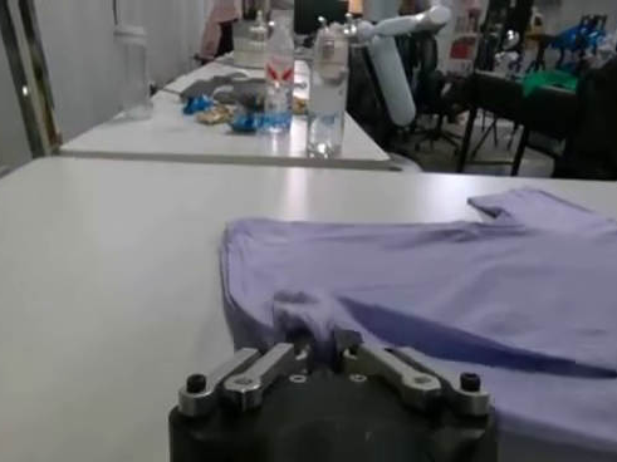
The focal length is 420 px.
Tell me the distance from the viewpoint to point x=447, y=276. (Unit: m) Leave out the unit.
0.402
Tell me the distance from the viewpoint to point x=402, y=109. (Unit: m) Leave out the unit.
2.314
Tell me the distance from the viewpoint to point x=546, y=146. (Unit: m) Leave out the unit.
2.922
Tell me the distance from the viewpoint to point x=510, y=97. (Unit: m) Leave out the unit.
2.606
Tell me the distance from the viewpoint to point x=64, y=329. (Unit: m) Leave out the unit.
0.306
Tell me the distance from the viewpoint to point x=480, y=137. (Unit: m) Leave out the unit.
3.946
